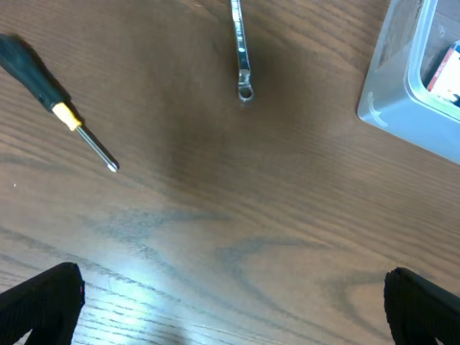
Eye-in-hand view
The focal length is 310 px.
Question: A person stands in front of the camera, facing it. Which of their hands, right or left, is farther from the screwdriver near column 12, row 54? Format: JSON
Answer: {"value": "left"}

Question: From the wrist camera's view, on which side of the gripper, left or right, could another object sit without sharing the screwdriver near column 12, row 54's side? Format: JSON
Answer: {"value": "right"}

